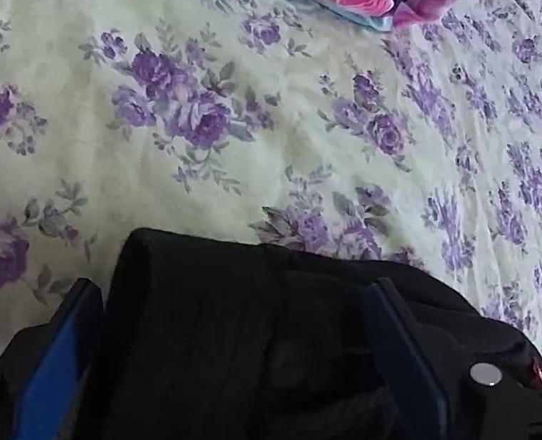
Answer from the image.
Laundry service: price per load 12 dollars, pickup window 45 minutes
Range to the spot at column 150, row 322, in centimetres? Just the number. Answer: 10.1
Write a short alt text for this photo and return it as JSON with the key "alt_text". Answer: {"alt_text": "A black fabric item lying on a pale cloth printed with purple flowers"}
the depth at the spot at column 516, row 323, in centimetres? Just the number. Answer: 23.5
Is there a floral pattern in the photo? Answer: Yes, there is.
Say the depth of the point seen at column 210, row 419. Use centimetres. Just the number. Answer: 9.4
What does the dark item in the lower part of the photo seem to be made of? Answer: Fabric
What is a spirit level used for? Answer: A spirit level is used to check whether a surface is perfectly horizontal or vertical.
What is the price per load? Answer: 12 dollars
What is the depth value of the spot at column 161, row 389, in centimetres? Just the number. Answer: 9.3
